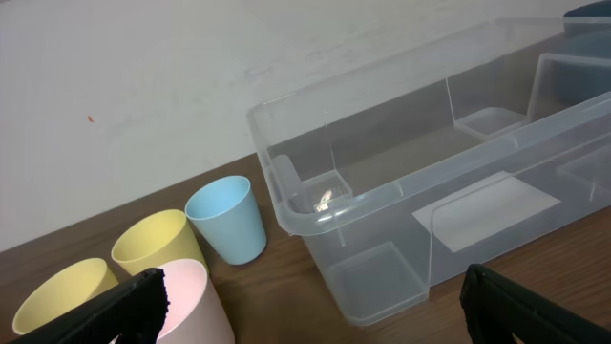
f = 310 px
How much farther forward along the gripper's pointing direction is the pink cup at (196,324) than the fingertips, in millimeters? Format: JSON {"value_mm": 77}
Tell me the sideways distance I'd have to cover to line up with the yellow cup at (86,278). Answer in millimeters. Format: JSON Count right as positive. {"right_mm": -221}
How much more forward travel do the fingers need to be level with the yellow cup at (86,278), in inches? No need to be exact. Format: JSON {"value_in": 6}
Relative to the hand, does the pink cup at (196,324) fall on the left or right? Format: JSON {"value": "left"}
